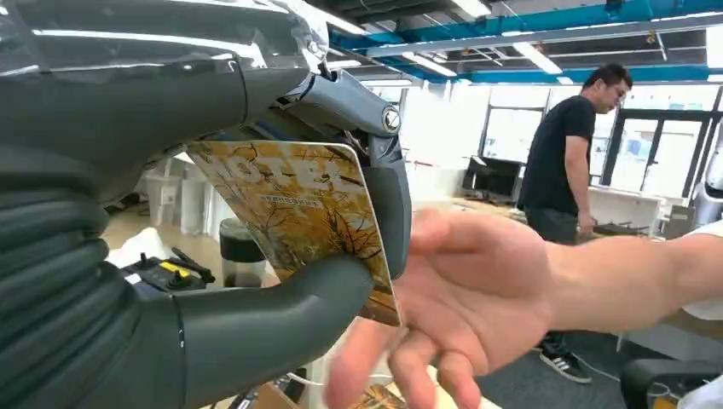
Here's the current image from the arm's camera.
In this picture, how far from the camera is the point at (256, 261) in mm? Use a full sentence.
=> The camera sees the point at (256, 261) at a depth of 642 millimetres.
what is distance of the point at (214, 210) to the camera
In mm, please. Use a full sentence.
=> The distance from the camera to the point at (214, 210) comes out to 953 millimetres.
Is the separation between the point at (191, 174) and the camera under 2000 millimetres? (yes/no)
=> Yes
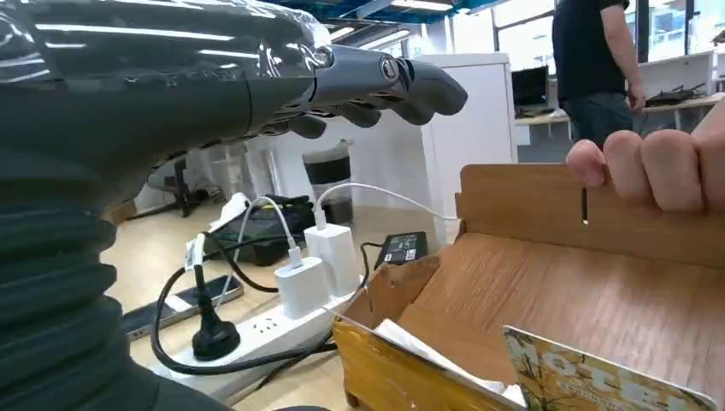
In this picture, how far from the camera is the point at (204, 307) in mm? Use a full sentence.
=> The camera sees the point at (204, 307) at a depth of 301 millimetres.
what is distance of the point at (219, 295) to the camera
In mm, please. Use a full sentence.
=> The distance from the camera to the point at (219, 295) comes out to 460 millimetres.
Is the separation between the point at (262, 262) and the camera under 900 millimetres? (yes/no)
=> Yes
